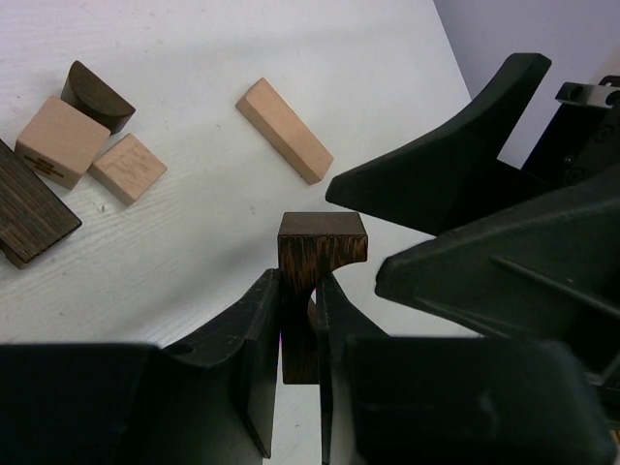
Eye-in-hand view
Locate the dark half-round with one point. (95, 97)
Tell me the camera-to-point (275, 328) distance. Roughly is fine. Around 131 millimetres.
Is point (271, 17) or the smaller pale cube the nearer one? The smaller pale cube.
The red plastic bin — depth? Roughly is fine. No red plastic bin visible.
